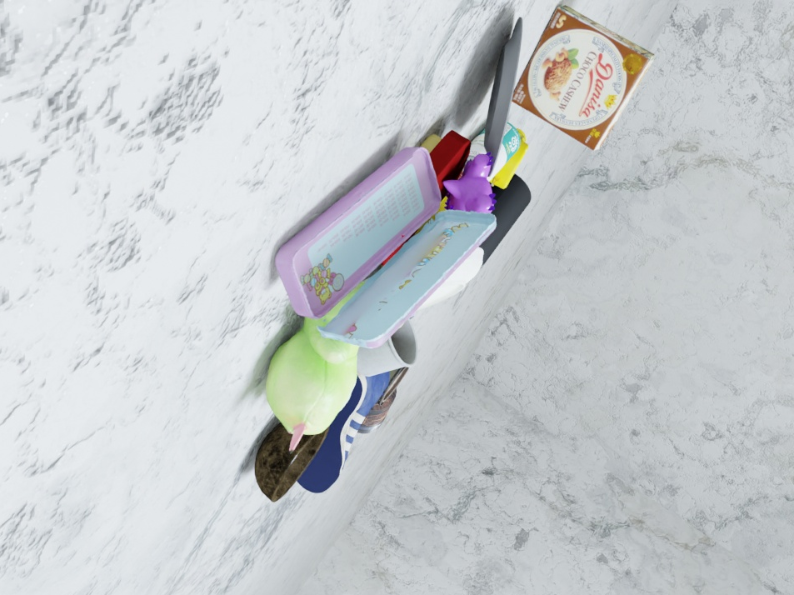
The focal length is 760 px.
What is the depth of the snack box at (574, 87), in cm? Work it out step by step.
Opposite edges: (604, 26), (550, 124)
Actual size across the view: about 15.5 cm
Size in the image = sqrt((604 - 550)^2 + (124 - 26)^2) = 112 px
Distance from the camera = focal length * actual size / size in the image = 760 * 15.5 / 112 = 105.2 cm
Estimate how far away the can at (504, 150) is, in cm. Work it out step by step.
Opposite edges: (520, 139), (488, 179)
Actual size across the view: about 7.0 cm
Size in the image = sqrt((520 - 488)^2 + (179 - 139)^2) = 51 px
Distance from the camera = focal length * actual size / size in the image = 760 * 7.0 / 51 = 104.3 cm
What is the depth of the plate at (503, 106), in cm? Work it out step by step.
Opposite edges: (521, 18), (488, 174)
Actual size across the view: about 18.4 cm
Size in the image = sqrt((521 - 488)^2 + (174 - 18)^2) = 159 px
Distance from the camera = focal length * actual size / size in the image = 760 * 18.4 / 159 = 87.9 cm
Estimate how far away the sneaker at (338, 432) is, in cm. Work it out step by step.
Opposite edges: (382, 372), (311, 492)
Actual size across the view: about 20.5 cm
Size in the image = sqrt((382 - 311)^2 + (492 - 372)^2) = 139 px
Distance from the camera = focal length * actual size / size in the image = 760 * 20.5 / 139 = 112.1 cm
